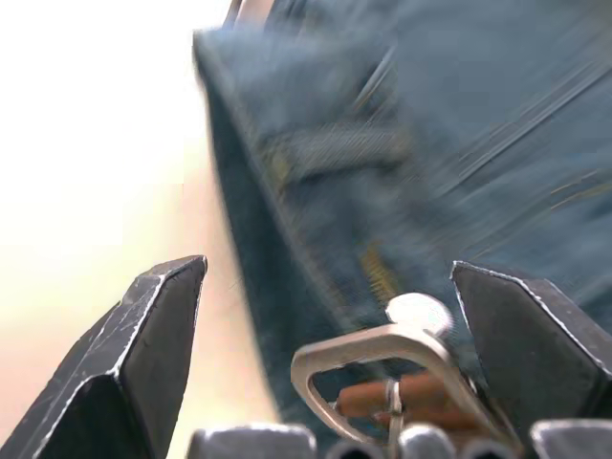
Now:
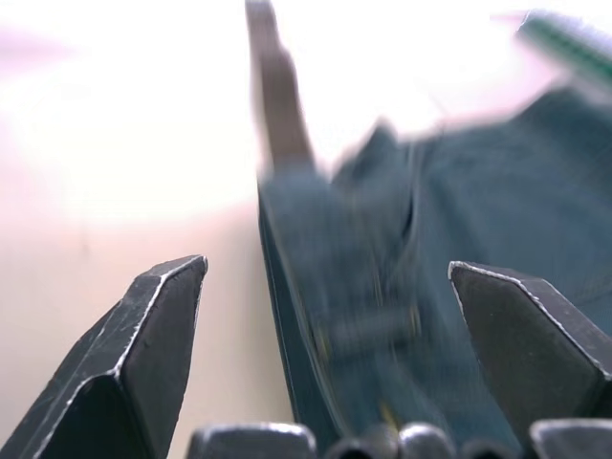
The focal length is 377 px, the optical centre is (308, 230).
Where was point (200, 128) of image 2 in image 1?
[149, 40]
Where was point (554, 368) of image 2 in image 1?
on the gripper
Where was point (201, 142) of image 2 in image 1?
[154, 57]
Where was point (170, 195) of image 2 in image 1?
[134, 127]
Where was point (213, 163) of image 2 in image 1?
[174, 79]
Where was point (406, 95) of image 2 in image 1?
out of view
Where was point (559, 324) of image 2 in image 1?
on the gripper
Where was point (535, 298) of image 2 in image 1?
on the gripper
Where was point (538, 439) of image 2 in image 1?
on the gripper
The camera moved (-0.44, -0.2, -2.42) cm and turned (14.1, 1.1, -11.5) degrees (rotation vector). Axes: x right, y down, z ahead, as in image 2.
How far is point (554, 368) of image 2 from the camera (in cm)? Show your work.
In image 1: it moves with the camera, so can't triangulate
Depth ≈ 6.5 cm
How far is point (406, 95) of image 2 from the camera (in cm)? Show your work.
In image 1: out of view, so can't triangulate
Depth ≈ 34.1 cm
